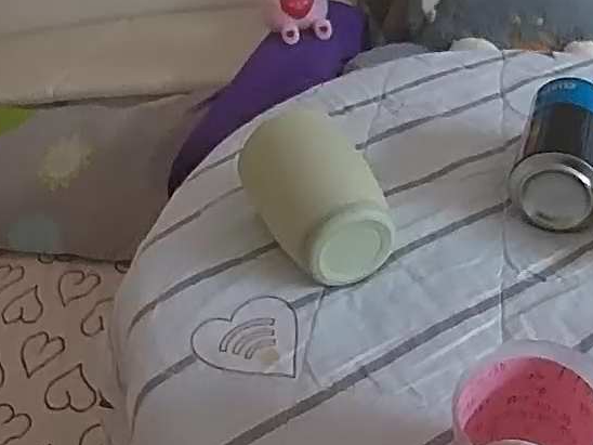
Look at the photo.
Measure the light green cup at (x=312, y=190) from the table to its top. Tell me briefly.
The light green cup at (x=312, y=190) stands 2.7 inches high.
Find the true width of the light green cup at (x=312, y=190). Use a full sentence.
A grasp on the light green cup at (x=312, y=190) requires a jaw opening of about 2.9 inches.
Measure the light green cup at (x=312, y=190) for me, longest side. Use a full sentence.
At its longest, the light green cup at (x=312, y=190) measures roughly 4.8 inches.
